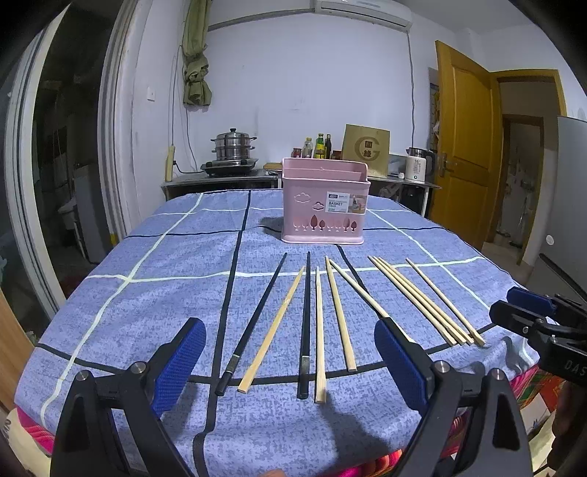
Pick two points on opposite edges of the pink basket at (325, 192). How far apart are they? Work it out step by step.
Actual size ≈ 13.8 cm
Edge pixels: (283, 200), (366, 201)
Size in the image = √((366 − 283)² + (201 − 200)²) = 83 px
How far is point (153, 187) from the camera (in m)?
1.12
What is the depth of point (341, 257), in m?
0.34
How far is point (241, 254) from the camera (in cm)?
33.2
